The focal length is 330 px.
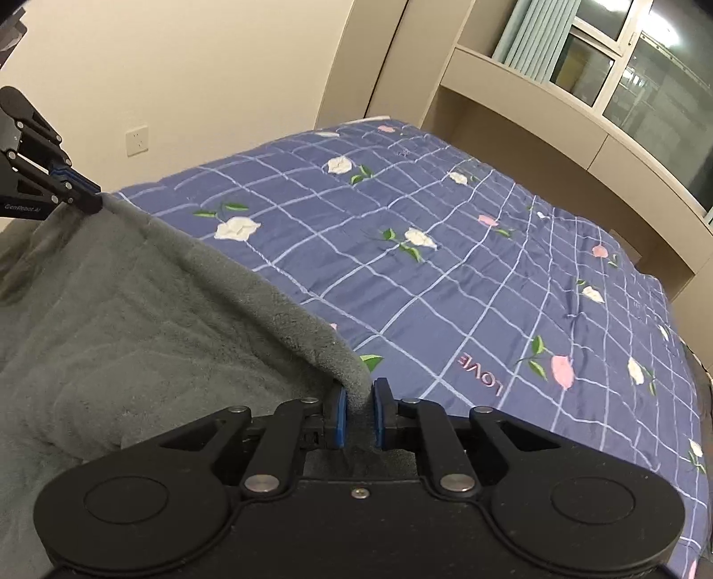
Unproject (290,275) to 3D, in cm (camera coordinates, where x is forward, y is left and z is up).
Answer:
(31.3, 6.8, 3.0)

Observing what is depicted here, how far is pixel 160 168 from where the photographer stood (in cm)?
97.8

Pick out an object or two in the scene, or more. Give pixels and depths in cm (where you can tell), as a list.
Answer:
- towel (133, 321): 17.3 cm
- wall socket (137, 139): 81.4 cm
- window ledge (556, 106)
- purple checked floral cover (490, 276): 42.5 cm

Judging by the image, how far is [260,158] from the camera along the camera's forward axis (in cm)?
45.9

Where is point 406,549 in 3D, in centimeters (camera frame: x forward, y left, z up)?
(4.0, -0.7, -3.7)

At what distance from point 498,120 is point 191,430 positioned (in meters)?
1.549

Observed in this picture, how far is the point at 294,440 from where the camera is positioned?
74 mm

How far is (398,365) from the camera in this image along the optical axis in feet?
0.915

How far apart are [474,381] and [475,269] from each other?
0.591 ft

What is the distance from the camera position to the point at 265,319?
0.498 ft

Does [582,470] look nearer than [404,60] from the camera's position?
Yes

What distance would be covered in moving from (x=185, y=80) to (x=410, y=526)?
49.44 inches

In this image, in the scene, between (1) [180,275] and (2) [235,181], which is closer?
(1) [180,275]

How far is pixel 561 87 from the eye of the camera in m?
1.256

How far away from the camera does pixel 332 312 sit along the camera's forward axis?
0.972 ft

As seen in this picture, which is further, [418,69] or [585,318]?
[418,69]

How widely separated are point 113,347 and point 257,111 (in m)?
1.339

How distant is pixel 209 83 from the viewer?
89.3 cm
